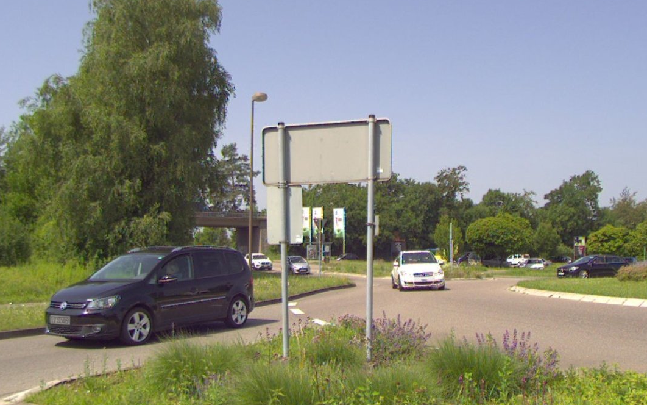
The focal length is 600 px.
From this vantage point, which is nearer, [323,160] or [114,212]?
[323,160]

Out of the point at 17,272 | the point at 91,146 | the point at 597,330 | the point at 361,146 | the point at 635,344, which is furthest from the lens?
the point at 91,146

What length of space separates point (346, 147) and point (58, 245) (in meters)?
27.8

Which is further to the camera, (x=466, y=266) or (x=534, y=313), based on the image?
(x=466, y=266)

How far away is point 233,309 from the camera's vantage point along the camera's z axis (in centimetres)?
1232

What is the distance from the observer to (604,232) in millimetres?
65020

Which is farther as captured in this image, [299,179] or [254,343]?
[254,343]

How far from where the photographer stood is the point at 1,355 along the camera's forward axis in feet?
28.6

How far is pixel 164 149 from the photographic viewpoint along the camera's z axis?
105 feet

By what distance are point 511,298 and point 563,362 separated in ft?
27.1

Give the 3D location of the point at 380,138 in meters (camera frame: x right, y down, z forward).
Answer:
(0.72, -0.77, 7.67)

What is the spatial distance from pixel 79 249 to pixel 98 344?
2297 centimetres

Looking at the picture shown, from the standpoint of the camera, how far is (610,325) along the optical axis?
10511mm

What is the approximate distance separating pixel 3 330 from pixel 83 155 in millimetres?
20617

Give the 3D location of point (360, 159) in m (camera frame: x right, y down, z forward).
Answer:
(0.47, -0.52, 7.69)

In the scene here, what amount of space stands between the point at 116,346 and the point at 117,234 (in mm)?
23833

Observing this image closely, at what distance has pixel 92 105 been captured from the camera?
3116 cm

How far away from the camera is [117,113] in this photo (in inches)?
1235

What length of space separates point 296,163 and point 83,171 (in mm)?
25049

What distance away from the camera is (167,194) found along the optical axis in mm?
32205

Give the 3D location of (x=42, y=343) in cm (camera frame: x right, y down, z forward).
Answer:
(-465, 224, 971)

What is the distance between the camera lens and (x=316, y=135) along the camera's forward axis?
7.95 m

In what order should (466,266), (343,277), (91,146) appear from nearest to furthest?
(343,277), (91,146), (466,266)
